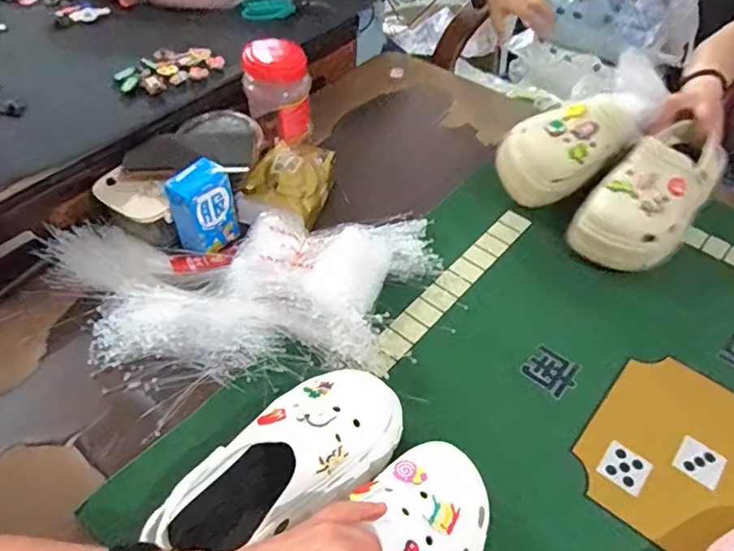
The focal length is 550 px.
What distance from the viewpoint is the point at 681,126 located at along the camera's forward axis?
0.787 m

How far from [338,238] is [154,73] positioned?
1.195 ft

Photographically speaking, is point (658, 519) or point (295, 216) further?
point (295, 216)

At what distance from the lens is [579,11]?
1.178 meters

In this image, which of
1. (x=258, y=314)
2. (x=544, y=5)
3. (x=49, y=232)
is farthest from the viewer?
(x=544, y=5)

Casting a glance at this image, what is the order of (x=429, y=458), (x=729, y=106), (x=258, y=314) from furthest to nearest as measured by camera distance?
(x=729, y=106) → (x=258, y=314) → (x=429, y=458)

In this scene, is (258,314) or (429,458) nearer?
(429,458)

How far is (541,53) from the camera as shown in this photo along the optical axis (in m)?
1.260

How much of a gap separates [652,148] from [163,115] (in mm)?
649

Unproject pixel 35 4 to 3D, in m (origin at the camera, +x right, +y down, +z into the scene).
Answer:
(-0.522, -0.424, 0.917)

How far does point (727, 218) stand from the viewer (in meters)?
0.842

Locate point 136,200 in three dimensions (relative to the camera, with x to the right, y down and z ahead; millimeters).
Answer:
(-282, -91, 692)

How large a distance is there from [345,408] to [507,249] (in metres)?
0.372

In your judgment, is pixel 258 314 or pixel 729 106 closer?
pixel 258 314

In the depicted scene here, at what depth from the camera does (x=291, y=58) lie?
2.546ft

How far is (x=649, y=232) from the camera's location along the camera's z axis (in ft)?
2.204

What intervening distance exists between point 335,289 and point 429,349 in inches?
5.04

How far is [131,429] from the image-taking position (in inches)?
21.77

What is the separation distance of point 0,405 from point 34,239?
209 millimetres

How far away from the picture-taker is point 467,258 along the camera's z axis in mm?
727

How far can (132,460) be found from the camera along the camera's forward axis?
529mm

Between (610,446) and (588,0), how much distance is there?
98.0 cm

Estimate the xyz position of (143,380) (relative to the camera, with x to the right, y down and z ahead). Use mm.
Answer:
(-240, 115, 592)
